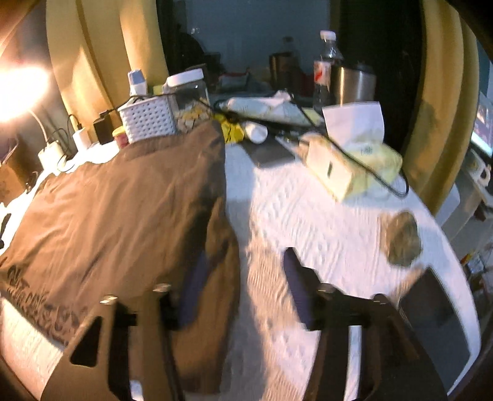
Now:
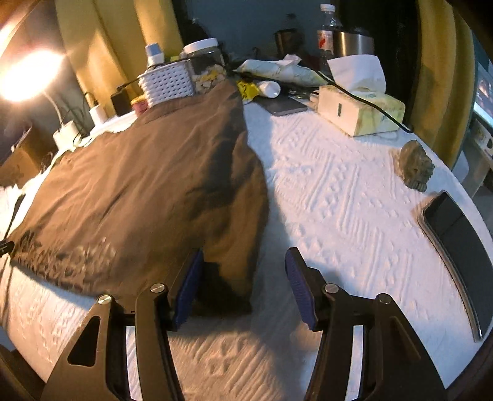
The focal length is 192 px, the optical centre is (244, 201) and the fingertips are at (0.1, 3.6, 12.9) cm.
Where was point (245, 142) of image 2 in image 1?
[222, 211]
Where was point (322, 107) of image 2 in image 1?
[311, 160]
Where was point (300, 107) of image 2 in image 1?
[288, 156]
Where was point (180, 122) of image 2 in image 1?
[159, 169]
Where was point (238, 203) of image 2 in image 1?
[208, 293]
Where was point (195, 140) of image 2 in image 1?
[170, 203]
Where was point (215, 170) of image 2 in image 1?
[188, 249]
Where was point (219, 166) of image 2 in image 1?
[193, 244]
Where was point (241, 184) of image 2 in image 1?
[212, 271]
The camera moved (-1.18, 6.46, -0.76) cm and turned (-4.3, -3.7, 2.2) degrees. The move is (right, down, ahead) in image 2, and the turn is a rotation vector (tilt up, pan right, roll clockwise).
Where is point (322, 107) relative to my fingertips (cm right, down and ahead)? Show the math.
Match in image 1: (311, 160)
Lens distortion: too large to triangulate
Depth by eye ≈ 25.0 cm
Right of the camera ≈ 12.1 cm
Down from the camera ≈ -14.5 cm
From the fingertips = (right, down, depth) - fingertips = (12.1, -14.5, 25.0) - (0.1, 3.6, 12.9) = (12.0, -18.1, 12.1) cm
Would the fingertips close on that exact spot? no
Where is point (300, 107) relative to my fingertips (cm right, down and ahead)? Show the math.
Match in image 1: (288, 156)
Lens distortion: too large to triangulate
Depth by eye ≈ 28.0 cm
Right of the camera ≈ 9.4 cm
Down from the camera ≈ -15.6 cm
From the fingertips = (right, down, depth) - fingertips = (9.4, -15.6, 28.0) - (0.1, 3.6, 12.9) = (9.3, -19.2, 15.1) cm
Would the fingertips close on that exact spot? no
